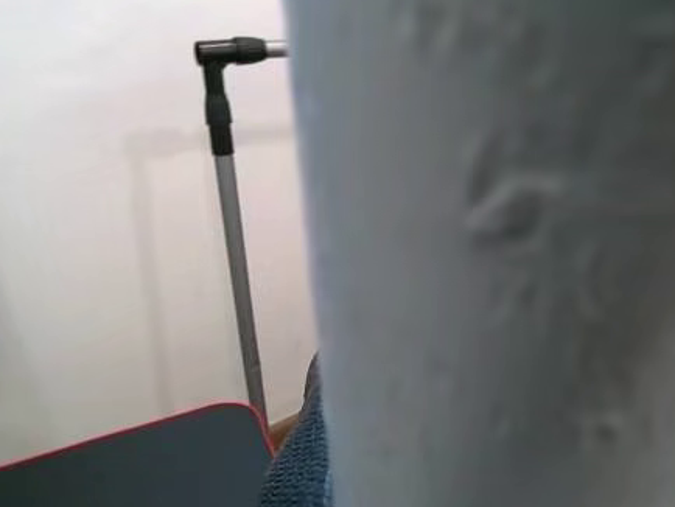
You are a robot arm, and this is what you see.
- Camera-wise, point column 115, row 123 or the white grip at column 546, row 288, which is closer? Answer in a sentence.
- The white grip at column 546, row 288 sits closer.
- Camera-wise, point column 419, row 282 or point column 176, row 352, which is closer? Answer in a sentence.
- Point column 419, row 282 sits closer.
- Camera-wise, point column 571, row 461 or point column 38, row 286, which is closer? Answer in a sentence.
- Point column 571, row 461 sits closer.
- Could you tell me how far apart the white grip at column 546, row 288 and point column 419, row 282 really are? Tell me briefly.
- Straight line: 0.9 cm.
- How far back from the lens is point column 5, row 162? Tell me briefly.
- Somewhere near 74.5 cm.
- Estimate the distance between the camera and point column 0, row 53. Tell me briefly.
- Approximately 69.6 cm.
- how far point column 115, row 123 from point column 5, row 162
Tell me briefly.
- 13.2 cm
